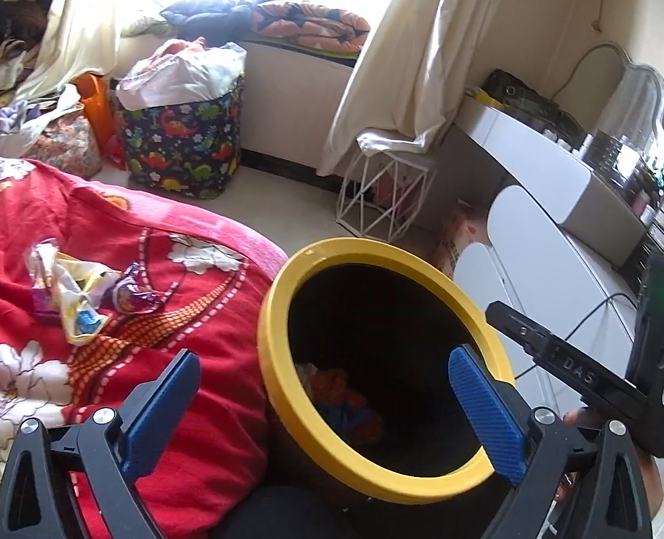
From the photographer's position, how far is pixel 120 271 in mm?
240

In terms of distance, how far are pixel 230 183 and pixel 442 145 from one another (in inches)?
39.60

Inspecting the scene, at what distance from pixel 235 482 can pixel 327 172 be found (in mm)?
1300

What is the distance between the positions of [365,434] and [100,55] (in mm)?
1875

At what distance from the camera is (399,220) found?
1.364 metres

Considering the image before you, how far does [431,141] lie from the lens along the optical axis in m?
1.063

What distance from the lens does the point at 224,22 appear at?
94.8cm

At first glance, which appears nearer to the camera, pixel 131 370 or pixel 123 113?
pixel 131 370

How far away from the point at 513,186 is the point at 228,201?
3.593ft

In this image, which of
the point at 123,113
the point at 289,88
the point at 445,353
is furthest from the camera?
the point at 289,88

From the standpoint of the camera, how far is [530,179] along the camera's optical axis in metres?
0.610

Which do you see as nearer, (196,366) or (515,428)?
(515,428)

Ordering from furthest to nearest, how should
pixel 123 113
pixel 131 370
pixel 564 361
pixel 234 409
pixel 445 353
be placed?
pixel 123 113 > pixel 445 353 > pixel 234 409 > pixel 131 370 > pixel 564 361

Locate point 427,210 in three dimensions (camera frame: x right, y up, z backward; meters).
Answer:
(0.475, 0.290, -1.447)

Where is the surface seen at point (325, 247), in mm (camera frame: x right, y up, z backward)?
(-7, 22, -303)

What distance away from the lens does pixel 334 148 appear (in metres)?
1.216

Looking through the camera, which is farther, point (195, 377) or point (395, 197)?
point (395, 197)

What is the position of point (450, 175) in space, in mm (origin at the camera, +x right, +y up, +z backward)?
(568, 446, -1337)

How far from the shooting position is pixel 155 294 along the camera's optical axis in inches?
8.73

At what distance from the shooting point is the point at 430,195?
1.402 m

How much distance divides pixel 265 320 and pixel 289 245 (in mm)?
978

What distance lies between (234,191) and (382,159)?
0.670 m

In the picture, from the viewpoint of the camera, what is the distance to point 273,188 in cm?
142.1
